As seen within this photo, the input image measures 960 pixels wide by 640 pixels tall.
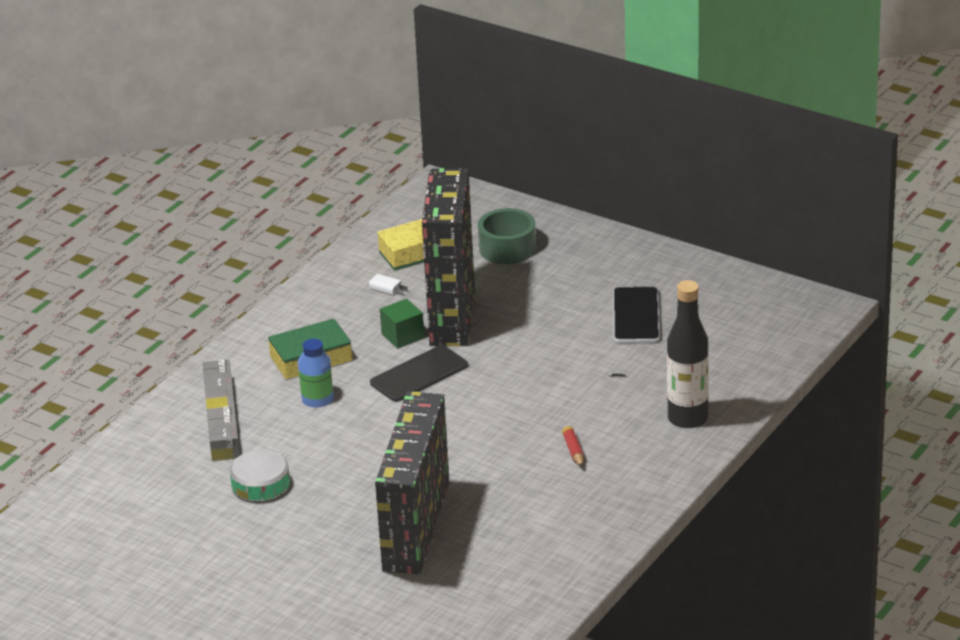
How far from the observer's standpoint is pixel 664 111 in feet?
14.646

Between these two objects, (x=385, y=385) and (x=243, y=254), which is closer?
(x=385, y=385)

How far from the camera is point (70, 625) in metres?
3.851

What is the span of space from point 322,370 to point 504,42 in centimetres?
69.5

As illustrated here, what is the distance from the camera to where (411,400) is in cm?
398.2

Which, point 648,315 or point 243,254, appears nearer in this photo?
point 648,315

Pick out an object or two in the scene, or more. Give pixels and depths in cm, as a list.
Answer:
- box (448, 256): 426.8 cm

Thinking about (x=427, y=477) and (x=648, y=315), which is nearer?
(x=427, y=477)

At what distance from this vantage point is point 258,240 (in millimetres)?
6363

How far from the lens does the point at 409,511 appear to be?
3848 millimetres

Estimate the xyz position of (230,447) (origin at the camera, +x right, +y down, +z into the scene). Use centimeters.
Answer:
(-36.4, 18.6, 413.4)

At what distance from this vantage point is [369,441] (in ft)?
13.676

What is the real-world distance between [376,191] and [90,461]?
95.86 inches

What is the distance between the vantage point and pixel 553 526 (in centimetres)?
398.5

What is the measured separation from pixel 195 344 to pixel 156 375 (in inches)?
5.18

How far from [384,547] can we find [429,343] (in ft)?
1.792

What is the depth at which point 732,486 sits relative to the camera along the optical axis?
479.5 centimetres

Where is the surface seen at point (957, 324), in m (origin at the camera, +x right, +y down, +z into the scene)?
(1.006, 0.009, 5.976)
